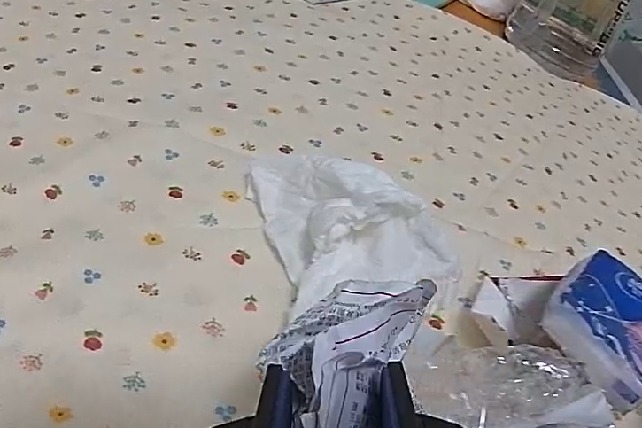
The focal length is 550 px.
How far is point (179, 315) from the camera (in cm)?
19.6
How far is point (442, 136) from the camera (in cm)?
35.7
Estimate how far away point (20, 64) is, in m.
0.278
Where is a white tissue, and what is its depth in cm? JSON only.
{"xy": [338, 221], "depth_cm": 21.1}
